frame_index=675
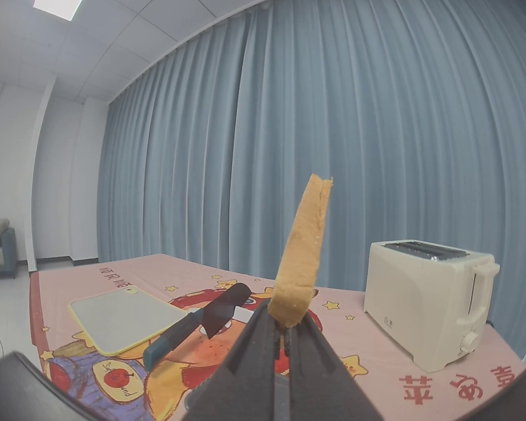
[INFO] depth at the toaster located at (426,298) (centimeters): 19.6
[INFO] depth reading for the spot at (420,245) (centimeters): 30.1
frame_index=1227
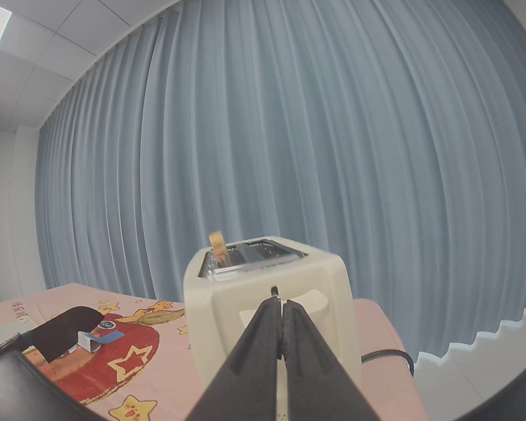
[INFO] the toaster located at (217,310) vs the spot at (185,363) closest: toaster located at (217,310)
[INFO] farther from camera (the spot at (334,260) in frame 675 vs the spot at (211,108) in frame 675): spot at (211,108) in frame 675
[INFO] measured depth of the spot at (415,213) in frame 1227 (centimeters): 68.6
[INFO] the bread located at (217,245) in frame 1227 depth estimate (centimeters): 18.4
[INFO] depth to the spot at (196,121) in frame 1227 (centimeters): 97.5
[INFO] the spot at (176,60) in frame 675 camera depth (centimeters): 175.8
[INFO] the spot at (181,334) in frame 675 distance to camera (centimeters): 24.4
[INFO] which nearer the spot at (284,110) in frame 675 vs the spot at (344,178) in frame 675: spot at (344,178) in frame 675
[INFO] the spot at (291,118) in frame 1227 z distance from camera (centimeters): 86.5
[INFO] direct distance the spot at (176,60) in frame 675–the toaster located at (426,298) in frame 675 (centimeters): 268.6
